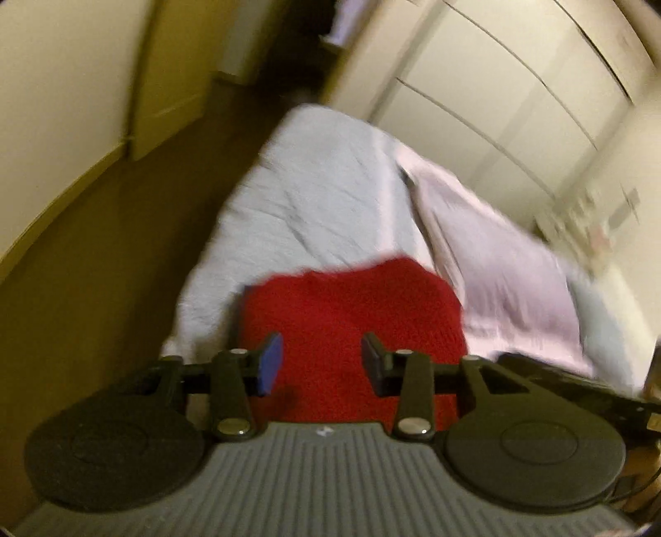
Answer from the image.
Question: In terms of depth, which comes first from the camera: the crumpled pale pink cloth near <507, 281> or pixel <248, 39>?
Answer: The crumpled pale pink cloth near <507, 281> is in front.

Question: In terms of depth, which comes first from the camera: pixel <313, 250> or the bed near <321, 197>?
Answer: Pixel <313, 250> is in front.

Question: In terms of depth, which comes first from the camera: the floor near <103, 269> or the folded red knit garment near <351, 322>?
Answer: The folded red knit garment is in front.

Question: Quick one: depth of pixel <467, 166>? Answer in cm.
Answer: Maybe 202.9 centimetres.

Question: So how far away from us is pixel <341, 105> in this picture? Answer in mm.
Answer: That's 1803 millimetres.

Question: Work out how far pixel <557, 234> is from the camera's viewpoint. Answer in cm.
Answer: The camera is 184.4 centimetres from pixel <557, 234>.

